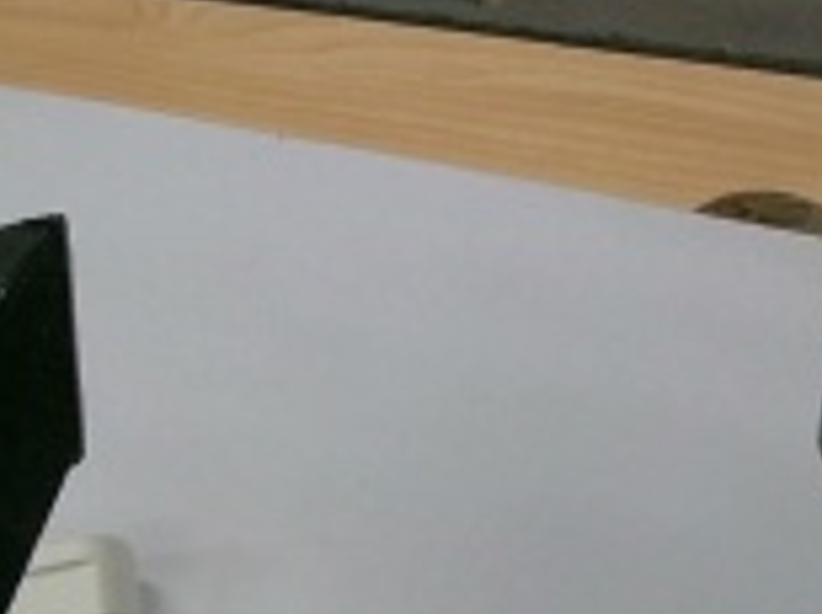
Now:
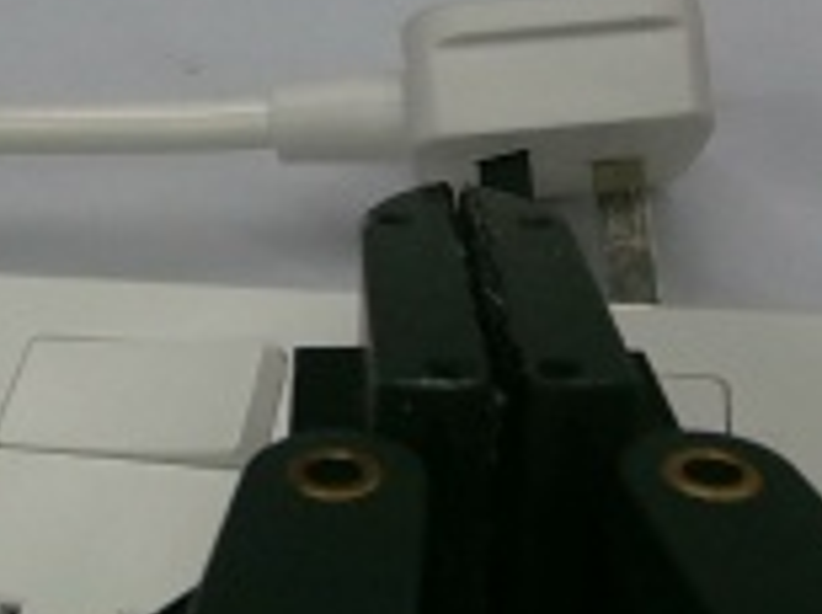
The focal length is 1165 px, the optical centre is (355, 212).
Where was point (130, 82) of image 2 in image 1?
out of view
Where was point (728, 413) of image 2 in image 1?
out of view
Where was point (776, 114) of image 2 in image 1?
[218, 561]
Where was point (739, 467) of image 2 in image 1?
on the gripper
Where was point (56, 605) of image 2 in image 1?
out of view
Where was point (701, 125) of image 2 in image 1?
out of view
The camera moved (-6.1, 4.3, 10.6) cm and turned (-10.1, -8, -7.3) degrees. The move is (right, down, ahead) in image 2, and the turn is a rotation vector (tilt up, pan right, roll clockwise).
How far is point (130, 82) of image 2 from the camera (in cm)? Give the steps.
In image 1: out of view, so can't triangulate
Depth by eye ≈ 19.1 cm
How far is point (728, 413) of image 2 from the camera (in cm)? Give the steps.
In image 1: out of view, so can't triangulate
Depth by eye ≈ 11.0 cm
